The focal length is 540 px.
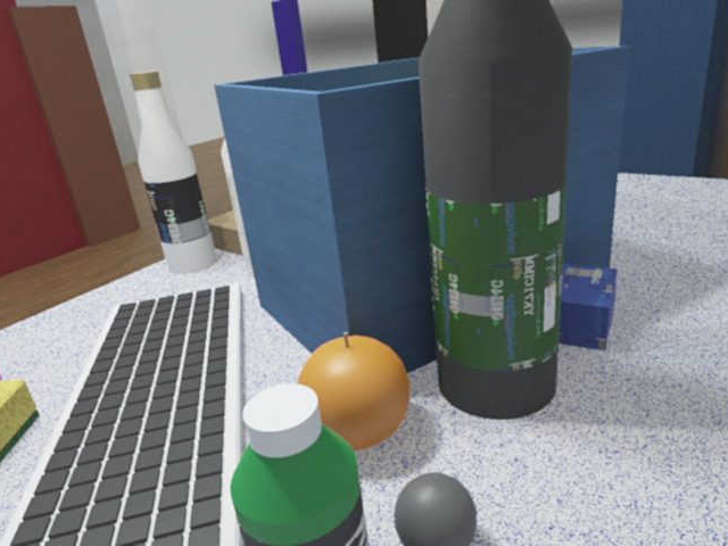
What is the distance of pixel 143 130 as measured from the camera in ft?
2.04

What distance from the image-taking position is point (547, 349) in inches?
14.05

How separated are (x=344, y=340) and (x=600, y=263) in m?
0.30

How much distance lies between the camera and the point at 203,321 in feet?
1.70

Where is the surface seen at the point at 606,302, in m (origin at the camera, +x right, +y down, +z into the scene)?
(0.191, 0.023, 0.418)

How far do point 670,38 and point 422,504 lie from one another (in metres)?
1.45

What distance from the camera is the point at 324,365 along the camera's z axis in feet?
1.11

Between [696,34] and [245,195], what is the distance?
4.247ft

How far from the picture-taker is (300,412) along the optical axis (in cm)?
21.8

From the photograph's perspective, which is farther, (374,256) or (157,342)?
(157,342)

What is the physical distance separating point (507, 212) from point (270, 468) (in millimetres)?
188

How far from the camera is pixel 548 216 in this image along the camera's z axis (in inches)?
12.47

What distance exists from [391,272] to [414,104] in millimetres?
117

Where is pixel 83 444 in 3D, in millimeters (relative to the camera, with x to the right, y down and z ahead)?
(-187, 114, 372)

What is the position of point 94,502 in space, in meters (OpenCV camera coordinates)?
(-0.156, 0.133, 0.324)

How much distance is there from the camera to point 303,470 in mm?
216

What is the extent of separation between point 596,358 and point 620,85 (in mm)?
239

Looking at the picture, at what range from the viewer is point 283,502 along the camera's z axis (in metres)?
0.21

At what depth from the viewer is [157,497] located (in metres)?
0.32

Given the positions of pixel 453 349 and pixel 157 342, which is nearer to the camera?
pixel 453 349
